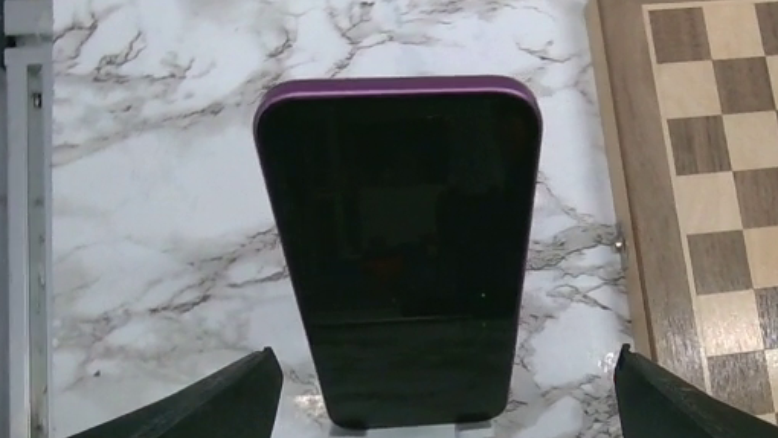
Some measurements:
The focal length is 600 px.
Should someone behind the camera, looking the same way, grab the wooden chessboard at column 777, row 99 with their left or right hand to avoid reaching across their body? Answer: right
If the camera had to face the wooden chessboard at column 777, row 99 squarely, which way would it rotate, left or right? Answer: right
